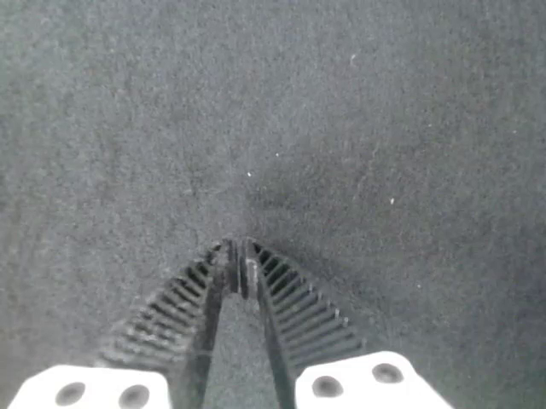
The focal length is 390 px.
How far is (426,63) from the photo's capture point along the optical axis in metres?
0.123

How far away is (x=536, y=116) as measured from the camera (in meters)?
0.124

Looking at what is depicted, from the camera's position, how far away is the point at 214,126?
0.126 meters

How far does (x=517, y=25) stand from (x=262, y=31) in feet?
0.262

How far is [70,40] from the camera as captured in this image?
122mm

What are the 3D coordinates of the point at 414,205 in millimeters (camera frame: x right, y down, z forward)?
(48, 2, 127)

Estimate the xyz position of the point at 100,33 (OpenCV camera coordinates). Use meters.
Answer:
(-0.053, -0.052, 0.122)

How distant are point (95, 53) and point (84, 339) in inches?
3.79

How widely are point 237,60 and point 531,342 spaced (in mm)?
137

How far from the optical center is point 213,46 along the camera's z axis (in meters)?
0.123

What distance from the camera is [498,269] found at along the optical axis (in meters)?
0.129

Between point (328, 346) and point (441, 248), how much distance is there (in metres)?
0.065

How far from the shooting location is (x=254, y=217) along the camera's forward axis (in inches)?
5.07

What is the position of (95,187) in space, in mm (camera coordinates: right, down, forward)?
(-57, -3, 129)

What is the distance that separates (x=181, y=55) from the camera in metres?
0.124

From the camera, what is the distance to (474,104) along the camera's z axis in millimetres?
124

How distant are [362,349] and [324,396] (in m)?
0.015

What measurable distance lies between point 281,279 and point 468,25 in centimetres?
9.7
